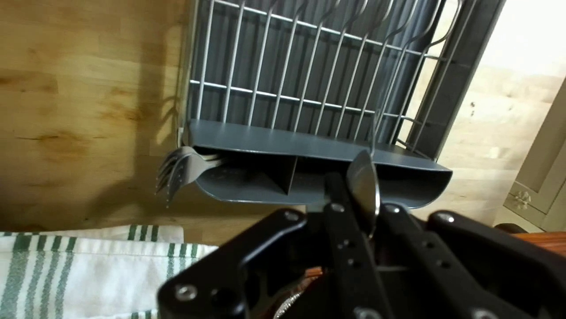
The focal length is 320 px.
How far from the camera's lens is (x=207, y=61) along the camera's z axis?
1.181 ft

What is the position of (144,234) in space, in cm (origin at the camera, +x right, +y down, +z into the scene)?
(-14.7, 7.7, 33.9)

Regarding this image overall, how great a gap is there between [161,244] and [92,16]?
0.251m

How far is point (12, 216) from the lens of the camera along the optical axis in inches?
15.86

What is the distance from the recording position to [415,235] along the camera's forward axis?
0.336 feet

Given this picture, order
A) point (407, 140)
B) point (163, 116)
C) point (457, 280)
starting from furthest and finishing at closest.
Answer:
1. point (407, 140)
2. point (163, 116)
3. point (457, 280)

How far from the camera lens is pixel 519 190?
105.6cm

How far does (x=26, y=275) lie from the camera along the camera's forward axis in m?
0.284

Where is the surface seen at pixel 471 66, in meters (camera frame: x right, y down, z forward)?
(0.221, -0.112, 0.386)

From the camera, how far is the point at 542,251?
101 mm

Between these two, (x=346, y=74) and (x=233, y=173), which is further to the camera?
(x=346, y=74)

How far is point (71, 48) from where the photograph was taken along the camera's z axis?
351mm

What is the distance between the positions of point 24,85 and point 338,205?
1.276ft

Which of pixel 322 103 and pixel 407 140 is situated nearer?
pixel 322 103

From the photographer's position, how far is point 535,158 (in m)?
1.001

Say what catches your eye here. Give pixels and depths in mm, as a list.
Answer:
- spoon bowl (365, 186): 144 mm

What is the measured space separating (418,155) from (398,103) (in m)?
0.083

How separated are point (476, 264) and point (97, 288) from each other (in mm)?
317
